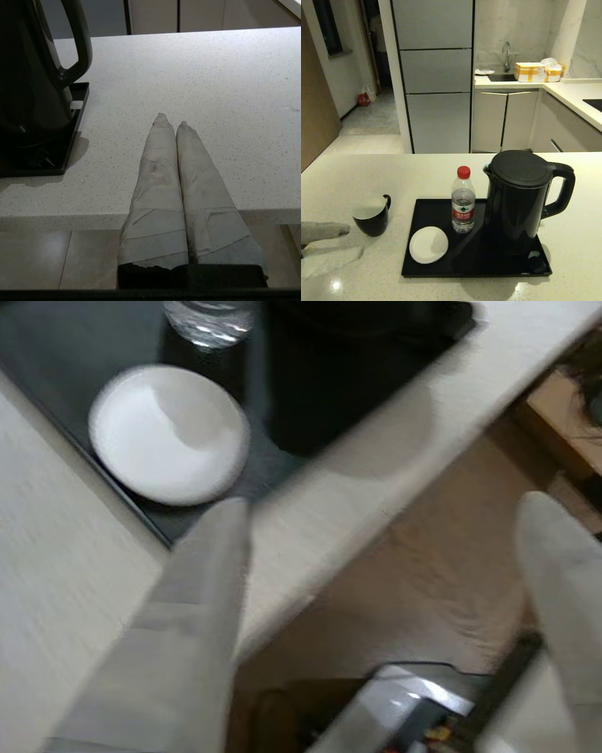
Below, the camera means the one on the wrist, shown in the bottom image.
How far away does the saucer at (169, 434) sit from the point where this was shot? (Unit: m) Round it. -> The saucer at (169, 434) sits about 0.42 metres away.
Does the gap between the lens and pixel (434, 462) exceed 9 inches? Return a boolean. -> True
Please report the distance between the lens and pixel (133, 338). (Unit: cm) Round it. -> It's 44 centimetres away.
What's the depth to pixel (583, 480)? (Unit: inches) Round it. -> 55 inches, roughly.
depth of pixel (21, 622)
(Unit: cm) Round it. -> Estimated at 35 centimetres.
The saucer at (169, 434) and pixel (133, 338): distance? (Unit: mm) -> About 89 millimetres.
